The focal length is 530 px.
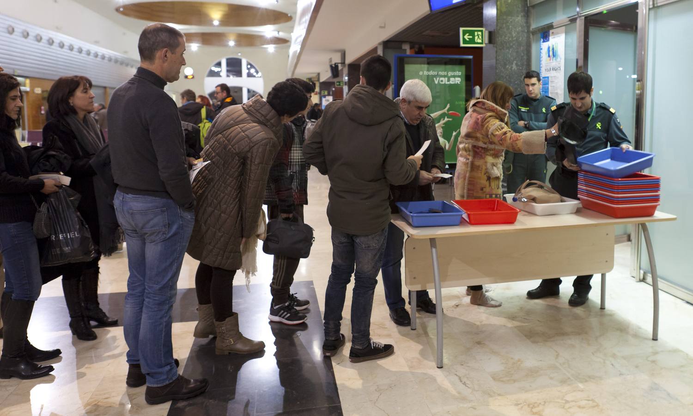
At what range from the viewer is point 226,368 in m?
2.94

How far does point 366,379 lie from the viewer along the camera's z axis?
2799mm

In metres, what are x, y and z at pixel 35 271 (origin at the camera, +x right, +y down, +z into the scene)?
(-1.66, 0.34, 2.83)

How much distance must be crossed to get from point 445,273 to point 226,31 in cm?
1841

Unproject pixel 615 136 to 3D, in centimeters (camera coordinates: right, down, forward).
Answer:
(184, -49, 361)

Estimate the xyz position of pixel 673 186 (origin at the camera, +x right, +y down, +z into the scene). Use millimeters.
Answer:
(2486, -160, 4023)

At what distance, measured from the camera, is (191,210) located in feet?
8.28

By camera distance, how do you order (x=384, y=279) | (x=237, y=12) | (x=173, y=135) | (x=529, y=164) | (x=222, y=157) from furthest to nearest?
(x=237, y=12) > (x=529, y=164) > (x=384, y=279) > (x=222, y=157) > (x=173, y=135)

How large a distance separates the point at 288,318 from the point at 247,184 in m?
1.18

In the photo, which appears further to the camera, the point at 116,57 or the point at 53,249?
the point at 116,57

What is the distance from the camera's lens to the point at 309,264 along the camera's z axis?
4941 millimetres

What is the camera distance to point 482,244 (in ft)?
10.9

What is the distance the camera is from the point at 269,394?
2656 millimetres

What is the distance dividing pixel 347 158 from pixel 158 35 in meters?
1.04

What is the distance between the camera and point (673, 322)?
11.3ft

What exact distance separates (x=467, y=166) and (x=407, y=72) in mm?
3783

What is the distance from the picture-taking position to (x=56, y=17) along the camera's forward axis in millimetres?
12422

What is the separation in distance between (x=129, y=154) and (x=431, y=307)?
7.40ft

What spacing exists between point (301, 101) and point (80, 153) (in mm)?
1393

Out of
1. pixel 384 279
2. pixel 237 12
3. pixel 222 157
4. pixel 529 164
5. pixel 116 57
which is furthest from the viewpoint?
pixel 116 57

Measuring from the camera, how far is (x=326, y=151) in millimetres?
2785

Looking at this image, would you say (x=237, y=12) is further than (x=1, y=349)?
Yes

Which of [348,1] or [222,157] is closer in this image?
[222,157]
